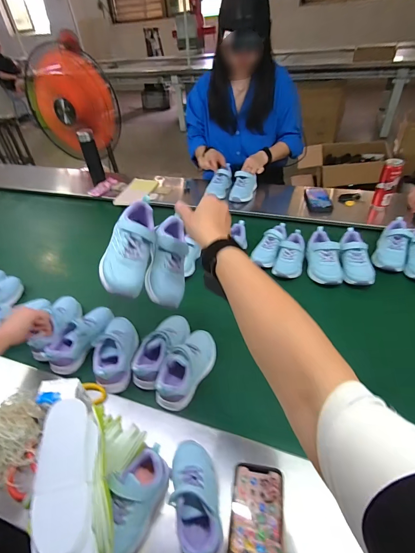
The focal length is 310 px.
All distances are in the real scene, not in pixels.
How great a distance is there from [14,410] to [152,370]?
278mm

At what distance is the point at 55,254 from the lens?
1399 mm

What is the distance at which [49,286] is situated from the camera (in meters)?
1.391

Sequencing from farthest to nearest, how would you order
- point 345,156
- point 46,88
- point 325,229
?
point 345,156
point 46,88
point 325,229

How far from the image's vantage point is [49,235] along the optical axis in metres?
1.385

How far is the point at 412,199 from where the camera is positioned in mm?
1058

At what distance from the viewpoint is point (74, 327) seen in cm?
68.0

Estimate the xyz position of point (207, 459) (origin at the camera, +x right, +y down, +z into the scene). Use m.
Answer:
(-0.003, 0.295, 0.471)

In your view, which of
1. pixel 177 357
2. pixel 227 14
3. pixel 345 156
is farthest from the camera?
pixel 345 156

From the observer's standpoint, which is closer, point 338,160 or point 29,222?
point 29,222

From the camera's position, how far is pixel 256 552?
394 mm

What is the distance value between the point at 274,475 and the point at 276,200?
1.212 m

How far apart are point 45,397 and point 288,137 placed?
1.341 m

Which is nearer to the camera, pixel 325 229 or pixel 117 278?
pixel 117 278

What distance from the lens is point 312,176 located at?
8.045 ft

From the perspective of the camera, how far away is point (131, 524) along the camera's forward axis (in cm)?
40.2

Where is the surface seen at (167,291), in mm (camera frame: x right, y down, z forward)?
(-76, 30, 558)

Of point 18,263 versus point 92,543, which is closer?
point 92,543

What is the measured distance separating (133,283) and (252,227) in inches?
22.47

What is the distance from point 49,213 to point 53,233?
0.086 m

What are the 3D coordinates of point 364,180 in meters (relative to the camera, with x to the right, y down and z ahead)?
(1.053, -0.637, 2.170)

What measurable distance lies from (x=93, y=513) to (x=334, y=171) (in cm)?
236.5

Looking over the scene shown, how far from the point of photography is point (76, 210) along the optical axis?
1.403 m
